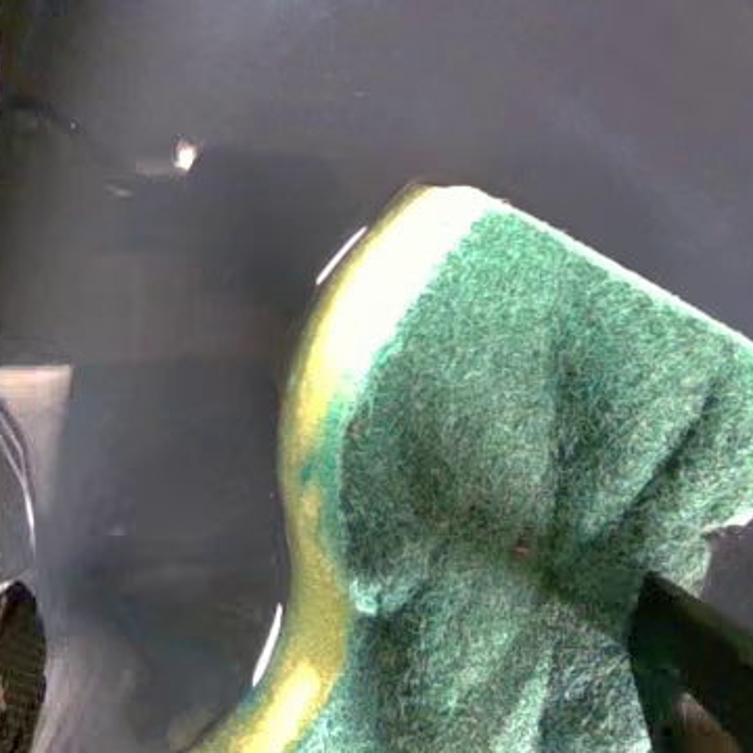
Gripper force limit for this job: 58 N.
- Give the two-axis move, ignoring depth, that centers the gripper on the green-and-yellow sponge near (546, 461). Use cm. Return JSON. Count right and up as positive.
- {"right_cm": 2.7, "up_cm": 2.6}
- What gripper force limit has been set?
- 58 N
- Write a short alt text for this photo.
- Bent scouring sponge above a dark, shiny surface
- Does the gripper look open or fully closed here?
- Not fully closed
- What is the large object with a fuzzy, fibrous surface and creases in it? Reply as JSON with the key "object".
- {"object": "sponge"}
